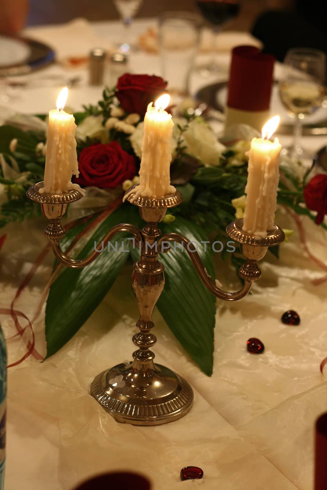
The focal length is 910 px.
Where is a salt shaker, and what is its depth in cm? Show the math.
Pixel: (97, 66)
Endpoints: (95, 84), (98, 47)
Span in pixels = sqrt((98 - 95)**2 + (84 - 47)**2) = 37 px
True span ~ 6.6 cm
Distance from the camera = focal length * true span / span in pixels = 910 * 6.6 / 37 = 162.3 cm
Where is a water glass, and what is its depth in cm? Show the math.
Pixel: (178, 48)
Endpoints: (176, 92), (180, 12)
Span in pixels = sqrt((180 - 176)**2 + (92 - 12)**2) = 80 px
True span ~ 13.5 cm
Distance from the camera = focal length * true span / span in pixels = 910 * 13.5 / 80 = 153.6 cm
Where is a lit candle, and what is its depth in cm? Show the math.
Pixel: (262, 181)
Endpoints: (256, 234), (269, 119)
Span in pixels = sqrt((269 - 256)**2 + (234 - 119)**2) = 116 px
True span ~ 11.3 cm
Distance from the camera = focal length * true span / span in pixels = 910 * 11.3 / 116 = 88.6 cm
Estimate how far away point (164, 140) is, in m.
0.90
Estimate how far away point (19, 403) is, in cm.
96.1
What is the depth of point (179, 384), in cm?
101.4
